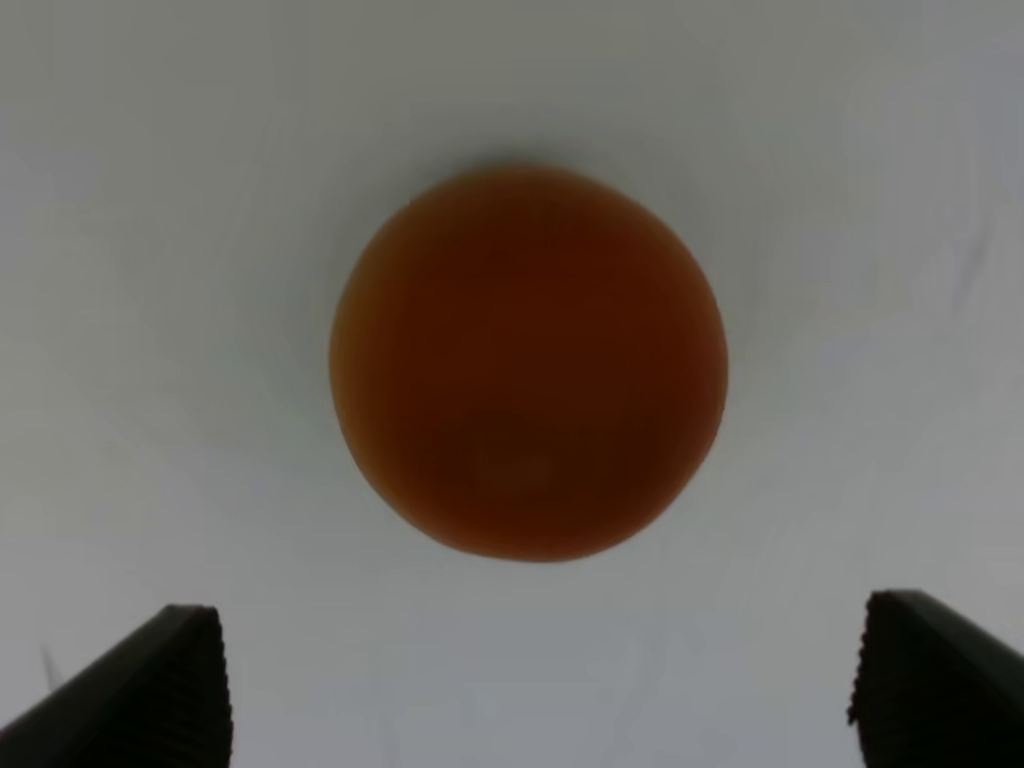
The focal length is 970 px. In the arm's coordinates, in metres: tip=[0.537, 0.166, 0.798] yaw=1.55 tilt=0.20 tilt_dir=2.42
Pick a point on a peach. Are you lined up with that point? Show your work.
Peach: pixel (528, 362)
Spot straight below the gripper: (518, 539)
Gap right in the picture ≈ 0.001 m
Gap up in the picture ≈ 0.029 m
Picture right, in the arm's axes = (cos(yaw), sin(yaw)) = (cos(1.55), sin(1.55)) = (0.021, 1.000)
Picture up, in the arm's axes = (-sin(yaw), cos(yaw)) = (-1.000, 0.021)
Move = gap right * picture right + gap up * picture up = 0.001 * (0.021, 1.000) + 0.029 * (-1.000, 0.021) = (-0.029, 0.002) m
Goal = tip + move = (0.537, 0.166) + (-0.029, 0.002) = (0.508, 0.168) m
Length of the move = sqrt((-0.029)^2 + 0.002^2) = 0.029 m
Lined up (within 0.02 m)? 0.029 >= 0.02, so no
